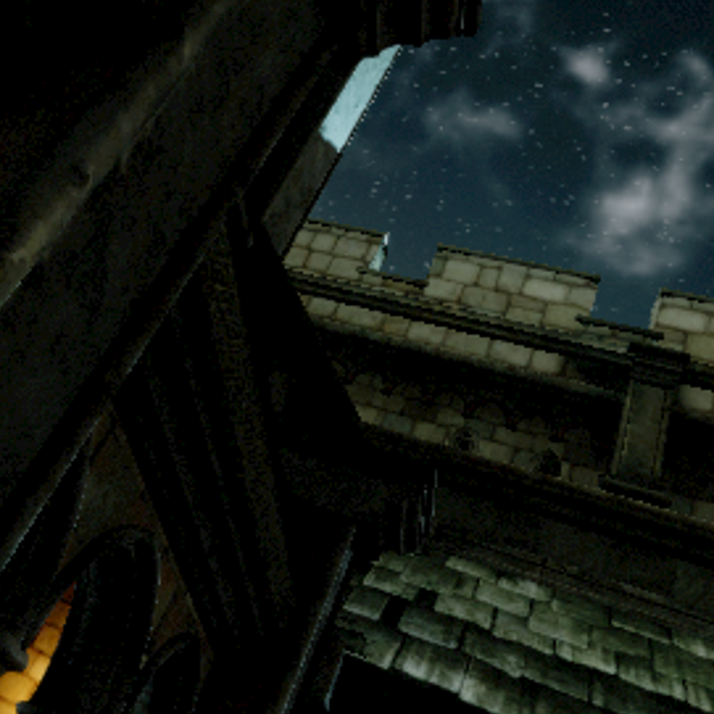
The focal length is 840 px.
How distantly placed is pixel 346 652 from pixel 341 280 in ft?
27.0

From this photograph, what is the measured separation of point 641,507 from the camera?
6620 mm

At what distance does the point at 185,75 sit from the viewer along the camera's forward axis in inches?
63.8

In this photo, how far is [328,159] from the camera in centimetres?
691

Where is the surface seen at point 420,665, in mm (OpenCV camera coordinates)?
(297, 1623, 4651)

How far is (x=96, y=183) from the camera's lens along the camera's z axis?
4.43ft

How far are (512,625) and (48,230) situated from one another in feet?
15.3

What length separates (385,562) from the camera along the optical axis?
573 cm

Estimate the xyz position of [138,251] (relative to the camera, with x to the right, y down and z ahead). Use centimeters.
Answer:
(-44, -21, 161)

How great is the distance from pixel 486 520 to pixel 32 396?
5.65 metres

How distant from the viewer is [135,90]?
1.42m

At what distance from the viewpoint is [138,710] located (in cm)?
376

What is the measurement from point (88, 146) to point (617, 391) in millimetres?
10452

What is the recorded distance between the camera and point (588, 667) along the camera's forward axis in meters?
5.08

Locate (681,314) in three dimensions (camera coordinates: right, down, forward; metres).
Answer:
(4.10, -0.58, 11.88)

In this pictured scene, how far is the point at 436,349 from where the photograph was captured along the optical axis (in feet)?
37.8
